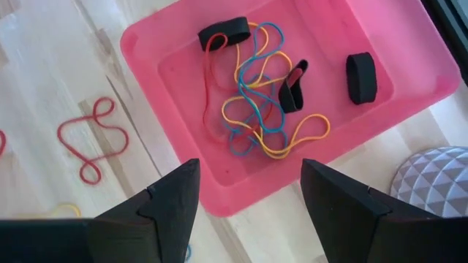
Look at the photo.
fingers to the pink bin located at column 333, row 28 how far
Approximately 243 mm
